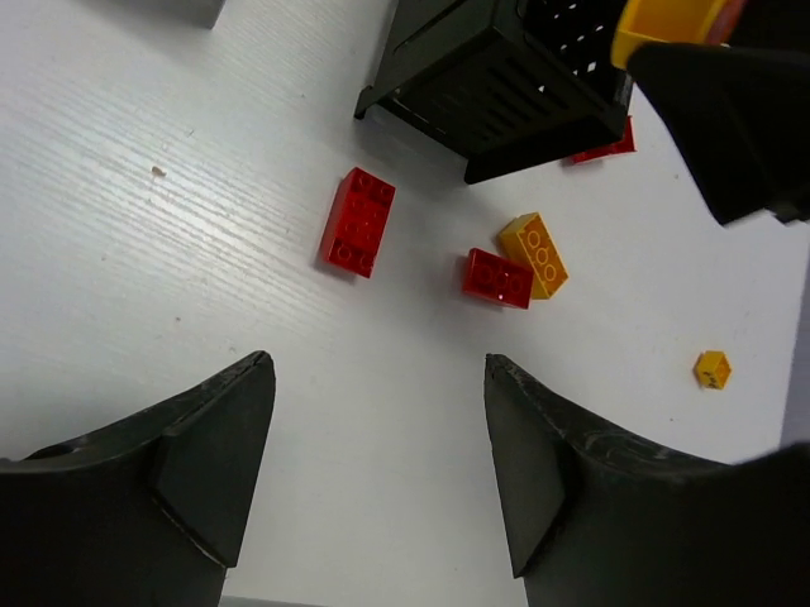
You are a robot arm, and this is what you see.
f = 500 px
Tell me how wide the red brick at [358, 223] is.
Answer: 3.5 centimetres
Longest side of the red brick at [358, 223] — how long?
Answer: 6.2 centimetres
Guess how far the red brick at [358, 223] is from the lens.
Answer: 30.9 centimetres
Need the closer of the bench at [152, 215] and the orange-yellow brick at [533, 254] to the camera.
Answer: the bench
